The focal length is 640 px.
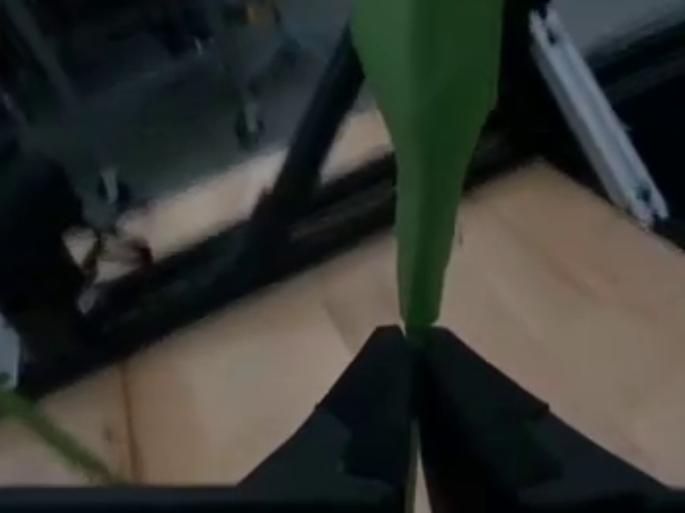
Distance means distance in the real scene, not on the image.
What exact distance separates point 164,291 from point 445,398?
15.30 inches

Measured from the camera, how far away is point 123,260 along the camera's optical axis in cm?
48.7

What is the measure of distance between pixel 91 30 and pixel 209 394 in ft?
9.959

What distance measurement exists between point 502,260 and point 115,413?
25.8 cm

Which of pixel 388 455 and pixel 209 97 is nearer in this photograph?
pixel 388 455

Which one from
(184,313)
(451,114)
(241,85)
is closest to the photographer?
(451,114)

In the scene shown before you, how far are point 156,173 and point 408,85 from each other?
2.536m

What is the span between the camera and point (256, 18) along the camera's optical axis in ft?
10.341

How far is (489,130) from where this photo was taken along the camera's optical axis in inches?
19.24

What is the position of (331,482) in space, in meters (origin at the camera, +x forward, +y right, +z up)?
(0.058, -0.001, -0.020)

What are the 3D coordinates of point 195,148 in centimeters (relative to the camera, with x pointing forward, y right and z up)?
(257.0, -58.7, 43.4)

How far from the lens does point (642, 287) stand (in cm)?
34.8

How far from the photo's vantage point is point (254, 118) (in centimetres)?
260.2

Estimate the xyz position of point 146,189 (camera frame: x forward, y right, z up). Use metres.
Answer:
(2.421, -0.736, 0.252)

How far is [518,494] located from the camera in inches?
2.28

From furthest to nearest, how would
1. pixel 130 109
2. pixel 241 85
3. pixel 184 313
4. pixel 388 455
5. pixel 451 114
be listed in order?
pixel 130 109, pixel 241 85, pixel 184 313, pixel 451 114, pixel 388 455

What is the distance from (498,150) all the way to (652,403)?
0.759 ft

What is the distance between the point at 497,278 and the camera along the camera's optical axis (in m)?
0.388

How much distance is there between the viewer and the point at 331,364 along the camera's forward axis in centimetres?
37.4

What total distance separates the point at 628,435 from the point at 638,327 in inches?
2.62

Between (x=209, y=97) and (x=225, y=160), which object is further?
(x=209, y=97)

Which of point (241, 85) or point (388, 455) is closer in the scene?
point (388, 455)

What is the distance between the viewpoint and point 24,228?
0.368m
